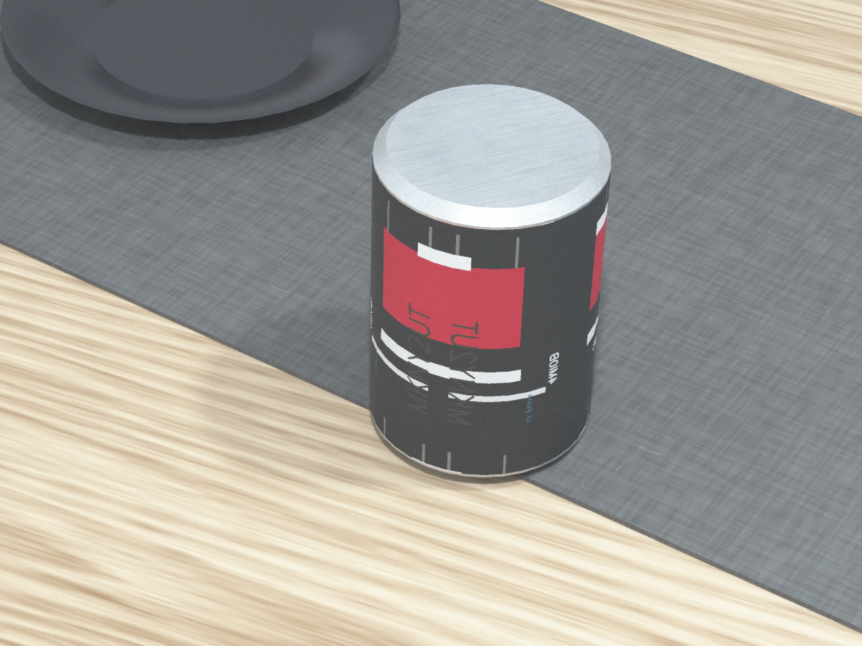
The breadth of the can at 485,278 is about 7.3 centimetres.
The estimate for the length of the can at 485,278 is 12.7 centimetres.
